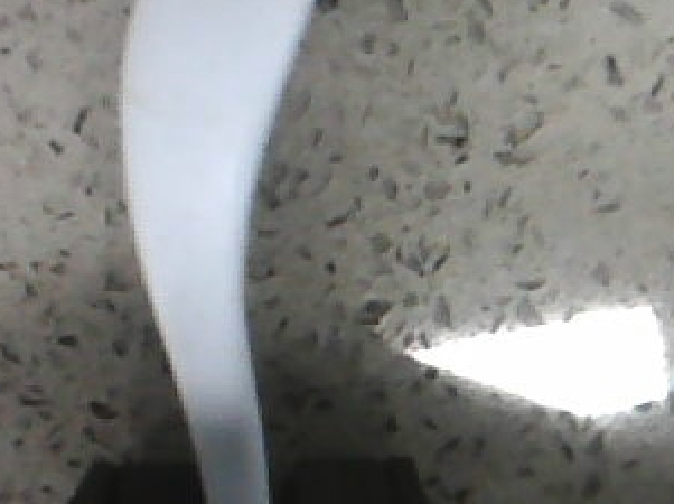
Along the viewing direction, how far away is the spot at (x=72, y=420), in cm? 12.3 centimeters.
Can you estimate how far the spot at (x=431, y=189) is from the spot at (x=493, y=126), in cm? 0.9 centimeters.
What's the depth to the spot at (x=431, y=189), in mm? 122 millimeters.
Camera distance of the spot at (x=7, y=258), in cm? 12.0 centimeters.
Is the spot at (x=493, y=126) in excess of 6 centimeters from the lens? Yes.
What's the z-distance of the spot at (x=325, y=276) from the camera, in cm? 12.6 centimeters.
